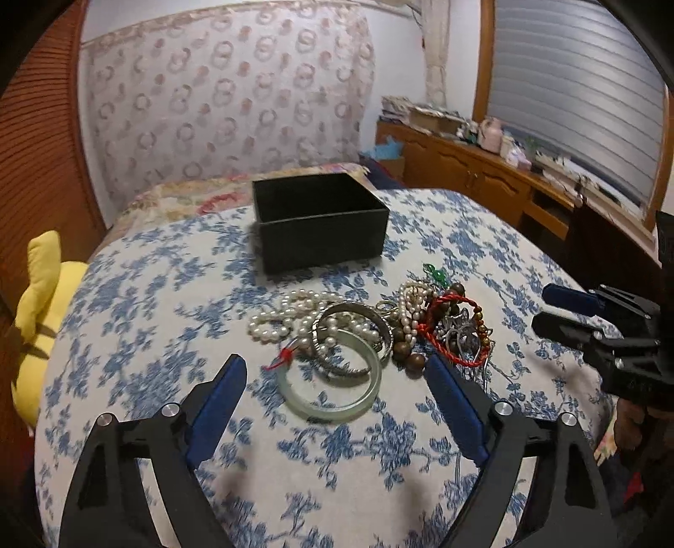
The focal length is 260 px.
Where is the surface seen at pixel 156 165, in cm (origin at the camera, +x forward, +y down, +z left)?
(147.8, -94.0, 139.1)

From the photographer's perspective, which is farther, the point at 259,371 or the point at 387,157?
the point at 387,157

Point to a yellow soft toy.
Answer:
(38, 304)

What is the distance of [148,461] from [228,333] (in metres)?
0.123

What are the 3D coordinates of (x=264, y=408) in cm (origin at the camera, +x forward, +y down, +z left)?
(15.1, 7.9, 4.7)

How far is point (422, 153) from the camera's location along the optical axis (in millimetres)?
1625

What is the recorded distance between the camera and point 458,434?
0.073 meters

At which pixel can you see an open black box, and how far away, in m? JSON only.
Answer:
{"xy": [320, 224], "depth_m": 0.229}

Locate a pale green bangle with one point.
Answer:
(333,407)

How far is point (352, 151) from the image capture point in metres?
2.063

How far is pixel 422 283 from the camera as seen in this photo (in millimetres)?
249

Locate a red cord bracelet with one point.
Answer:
[447, 333]

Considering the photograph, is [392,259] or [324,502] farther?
[392,259]

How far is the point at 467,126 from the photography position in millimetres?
1471

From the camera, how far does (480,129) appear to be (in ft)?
4.459

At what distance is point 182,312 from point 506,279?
0.355m

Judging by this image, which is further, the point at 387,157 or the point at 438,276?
the point at 387,157

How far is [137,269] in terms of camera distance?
24.9cm

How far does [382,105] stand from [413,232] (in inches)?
87.71

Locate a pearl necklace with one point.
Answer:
(278,316)

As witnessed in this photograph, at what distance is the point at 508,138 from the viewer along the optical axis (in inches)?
46.12

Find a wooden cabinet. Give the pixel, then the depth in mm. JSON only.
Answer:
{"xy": [485, 177], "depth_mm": 1221}

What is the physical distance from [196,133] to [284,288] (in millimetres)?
1974
